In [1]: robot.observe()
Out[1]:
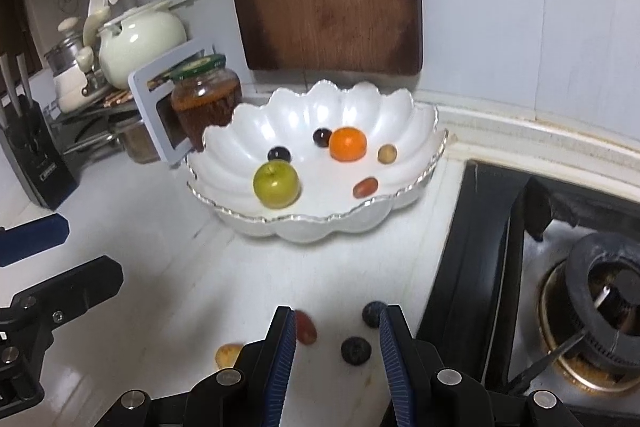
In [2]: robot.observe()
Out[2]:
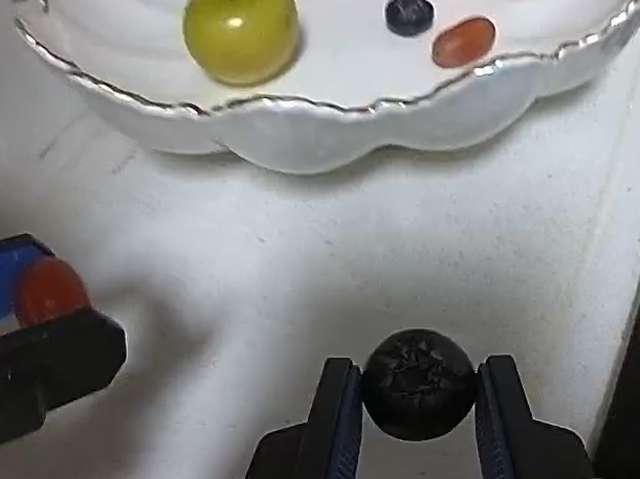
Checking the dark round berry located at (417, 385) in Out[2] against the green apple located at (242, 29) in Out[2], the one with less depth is the dark round berry.
